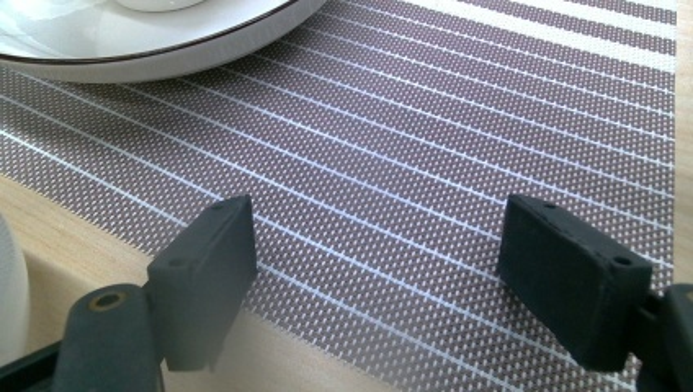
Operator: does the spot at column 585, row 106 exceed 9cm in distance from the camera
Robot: yes
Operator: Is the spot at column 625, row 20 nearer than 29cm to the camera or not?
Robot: yes
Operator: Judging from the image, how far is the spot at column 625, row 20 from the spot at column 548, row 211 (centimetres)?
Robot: Looks like 14.1cm.
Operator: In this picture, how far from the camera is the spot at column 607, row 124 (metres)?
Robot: Around 0.130m.
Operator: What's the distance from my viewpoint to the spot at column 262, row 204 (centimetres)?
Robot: The camera is 11.6cm from the spot at column 262, row 204.
